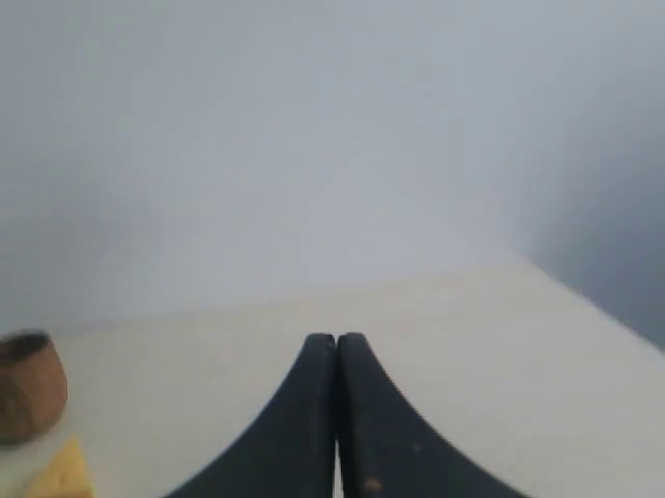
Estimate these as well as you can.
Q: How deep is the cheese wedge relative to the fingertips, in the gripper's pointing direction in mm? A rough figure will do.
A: That'd be 195 mm.
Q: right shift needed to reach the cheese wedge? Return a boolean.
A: false
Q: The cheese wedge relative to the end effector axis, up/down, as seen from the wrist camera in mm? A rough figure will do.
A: Go 234 mm down.
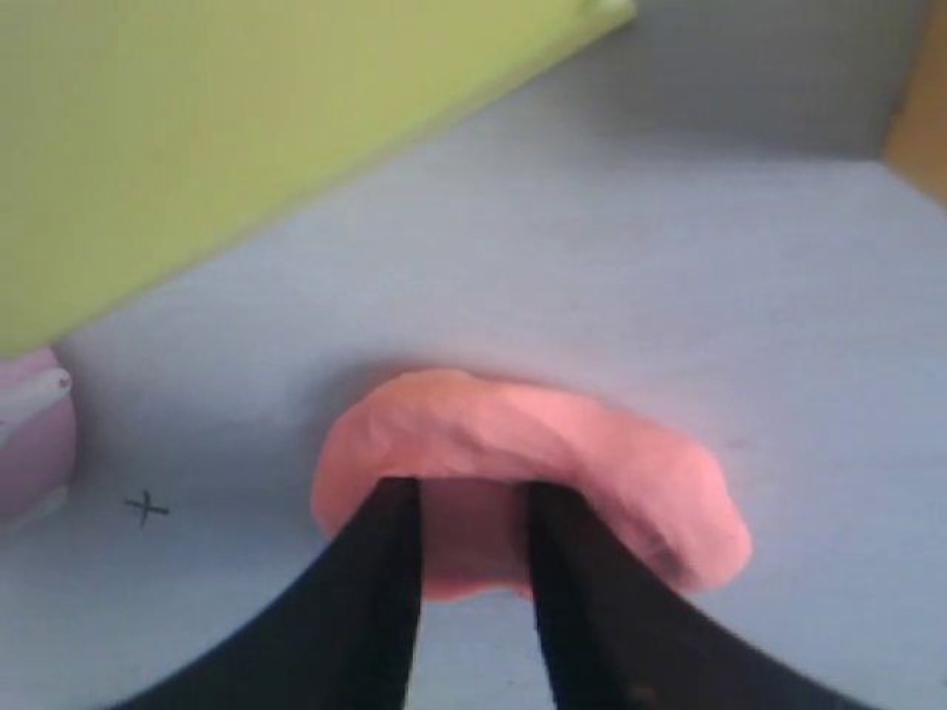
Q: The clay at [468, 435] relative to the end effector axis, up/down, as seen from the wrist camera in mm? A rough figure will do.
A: Go 18 mm up.
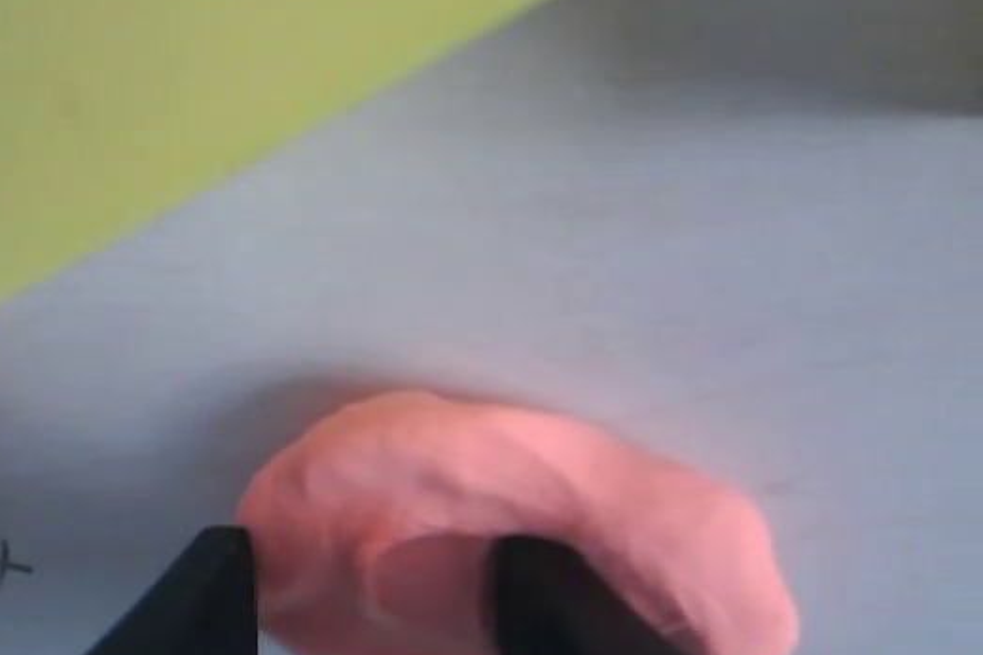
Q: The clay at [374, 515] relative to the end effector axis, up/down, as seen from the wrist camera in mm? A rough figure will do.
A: Go 13 mm up.
